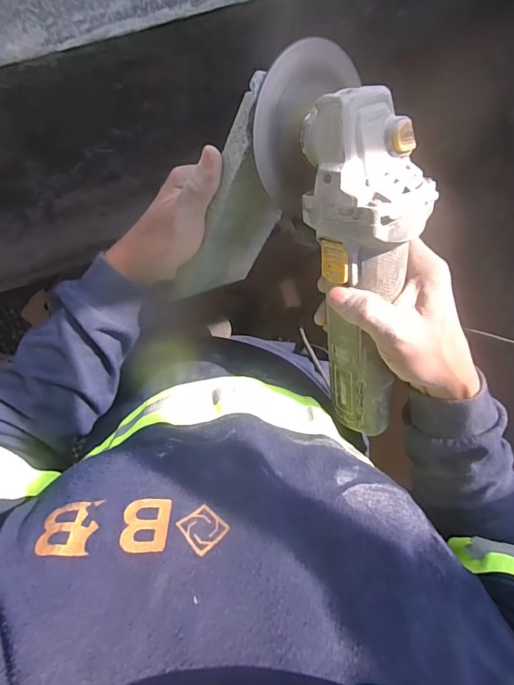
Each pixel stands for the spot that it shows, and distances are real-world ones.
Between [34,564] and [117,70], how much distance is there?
0.380 metres

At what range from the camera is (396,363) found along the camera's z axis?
0.932ft

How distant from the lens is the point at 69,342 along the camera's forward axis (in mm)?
326

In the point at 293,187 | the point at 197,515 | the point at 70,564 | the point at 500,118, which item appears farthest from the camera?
the point at 500,118

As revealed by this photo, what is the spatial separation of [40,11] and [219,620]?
0.410 m

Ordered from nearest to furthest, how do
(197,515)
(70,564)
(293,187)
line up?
(70,564)
(197,515)
(293,187)

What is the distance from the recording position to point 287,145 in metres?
0.269

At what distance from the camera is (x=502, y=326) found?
0.687 m

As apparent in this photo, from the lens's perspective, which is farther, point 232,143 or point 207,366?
point 207,366

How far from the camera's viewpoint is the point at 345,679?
6.33 inches

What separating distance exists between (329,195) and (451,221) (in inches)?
22.18

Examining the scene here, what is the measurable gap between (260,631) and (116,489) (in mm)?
106

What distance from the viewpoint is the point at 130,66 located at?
35.1cm

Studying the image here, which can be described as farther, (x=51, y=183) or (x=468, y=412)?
(x=51, y=183)

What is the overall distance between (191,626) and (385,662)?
84mm

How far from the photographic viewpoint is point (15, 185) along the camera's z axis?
69.2 centimetres

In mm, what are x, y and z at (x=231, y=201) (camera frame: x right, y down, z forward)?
(-18, -103, 294)

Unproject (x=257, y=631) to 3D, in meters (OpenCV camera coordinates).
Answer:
(0.000, 0.124, 0.172)

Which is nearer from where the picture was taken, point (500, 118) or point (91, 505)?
point (91, 505)

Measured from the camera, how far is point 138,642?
166 millimetres

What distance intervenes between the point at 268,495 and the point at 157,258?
0.622 ft

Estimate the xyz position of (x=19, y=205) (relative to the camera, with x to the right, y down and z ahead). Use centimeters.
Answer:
(-47.6, -27.5, 80.3)

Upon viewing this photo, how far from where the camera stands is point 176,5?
0.308 meters
